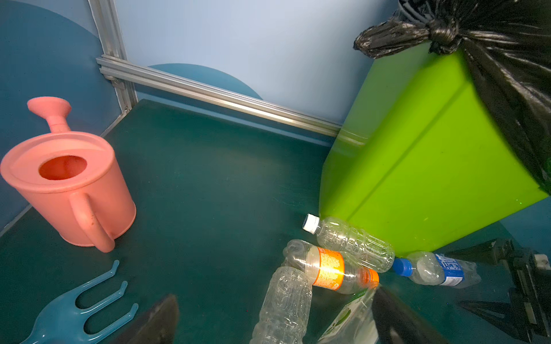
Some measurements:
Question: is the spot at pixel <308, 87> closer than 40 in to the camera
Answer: Yes

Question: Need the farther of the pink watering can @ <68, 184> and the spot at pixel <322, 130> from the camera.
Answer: The spot at pixel <322, 130>

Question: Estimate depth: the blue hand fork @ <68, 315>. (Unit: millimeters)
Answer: 221 mm

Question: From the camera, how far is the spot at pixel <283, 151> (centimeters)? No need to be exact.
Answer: 53 cm

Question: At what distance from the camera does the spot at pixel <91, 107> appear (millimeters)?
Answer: 415 mm

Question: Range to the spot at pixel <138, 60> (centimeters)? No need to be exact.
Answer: 47 cm

